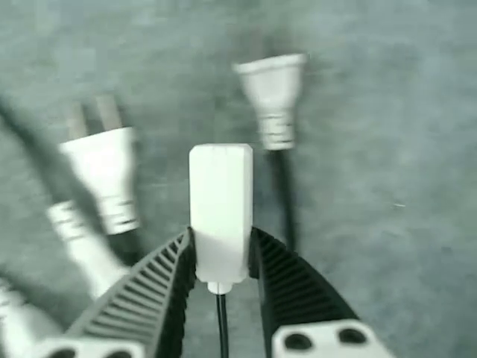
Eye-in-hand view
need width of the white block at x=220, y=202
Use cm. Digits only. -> 2.2
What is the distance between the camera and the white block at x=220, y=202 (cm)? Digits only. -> 11.8
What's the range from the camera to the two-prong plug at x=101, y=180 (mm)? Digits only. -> 130
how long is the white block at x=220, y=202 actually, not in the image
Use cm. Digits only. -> 5.5
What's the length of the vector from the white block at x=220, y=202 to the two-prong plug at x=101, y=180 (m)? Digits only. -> 0.048
